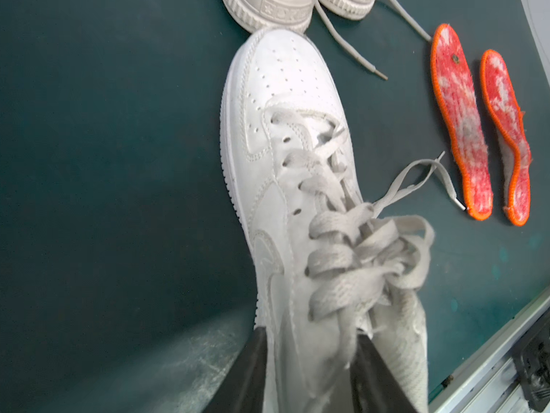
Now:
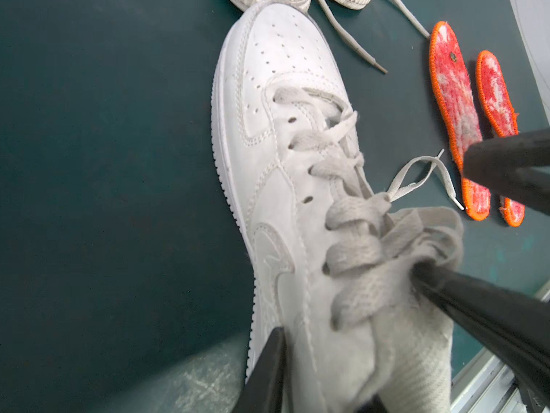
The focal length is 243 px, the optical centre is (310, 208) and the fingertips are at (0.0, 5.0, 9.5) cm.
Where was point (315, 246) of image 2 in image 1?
[300, 252]
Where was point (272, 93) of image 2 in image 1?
[270, 115]
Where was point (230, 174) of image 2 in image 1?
[235, 184]
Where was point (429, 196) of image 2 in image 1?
[430, 196]
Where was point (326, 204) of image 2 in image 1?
[310, 216]
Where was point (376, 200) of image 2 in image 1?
[354, 212]
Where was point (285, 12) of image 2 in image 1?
[285, 38]
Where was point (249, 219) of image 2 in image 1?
[250, 226]
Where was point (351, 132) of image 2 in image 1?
[343, 146]
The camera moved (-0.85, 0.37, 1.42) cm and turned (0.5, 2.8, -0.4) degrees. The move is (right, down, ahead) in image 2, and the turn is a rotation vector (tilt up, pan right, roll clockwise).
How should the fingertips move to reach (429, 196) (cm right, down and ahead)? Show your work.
Same point in image 1: (430, 196)
Lens distortion: small, but non-square pixels can throw off triangulation
Depth by eye ≈ 25.3 cm
Right of the camera = (x - centre x) × depth / focal length = (429 - 310) × 25.3 / 243 = 12.4 cm
Down from the camera = (y - centre y) × depth / focal length = (196 - 208) × 25.3 / 243 = -1.2 cm
From the fingertips = (right, down, depth) - fingertips = (12.4, -1.2, 25.3) - (0.0, 5.0, 9.5) = (12.4, -6.2, 15.8) cm
Is that point where the fingertips would close? no
